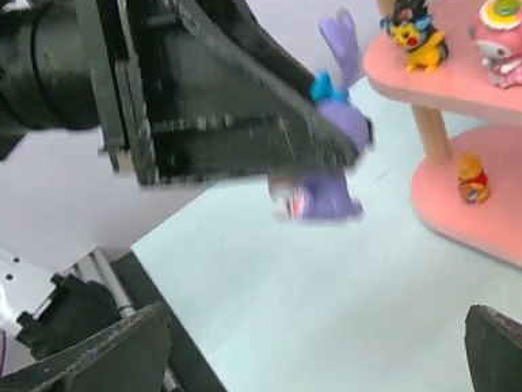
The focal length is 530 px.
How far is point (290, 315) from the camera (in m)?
0.58
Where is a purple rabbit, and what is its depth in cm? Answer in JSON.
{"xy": [312, 197], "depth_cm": 22.9}
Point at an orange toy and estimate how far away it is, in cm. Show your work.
Location: (475, 190)
Edge pixels: (474, 155), (474, 202)
Apparent size = 202 - 155 = 47 px
Real size ≈ 4.8 cm
Distance from the camera = focal length * real size / apparent size = 530 * 4.8 / 47 = 54.1 cm
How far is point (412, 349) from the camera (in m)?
0.49
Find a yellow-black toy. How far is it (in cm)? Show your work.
Location: (410, 25)
Edge pixels: (390, 37), (433, 24)
Apparent size = sqrt((433 - 390)^2 + (37 - 24)^2) = 45 px
Real size ≈ 3.4 cm
Distance from the camera = focal length * real size / apparent size = 530 * 3.4 / 45 = 40.0 cm
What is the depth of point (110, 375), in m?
0.11
